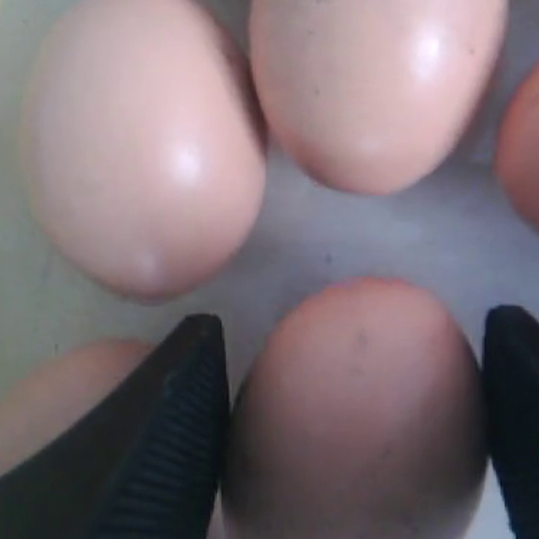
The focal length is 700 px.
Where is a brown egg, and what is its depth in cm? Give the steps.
Location: (143, 156)
Opposite edges: (27, 168), (255, 115)
Apparent size = √((255 - 27)² + (168 - 115)²) = 234 px
Physical size ≈ 3.8 cm
Distance = focal length × physical size / apparent size = 700 × 3.8 / 234 = 11.4 cm
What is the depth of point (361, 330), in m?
0.10
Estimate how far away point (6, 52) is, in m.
0.16
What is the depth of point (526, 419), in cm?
9.6
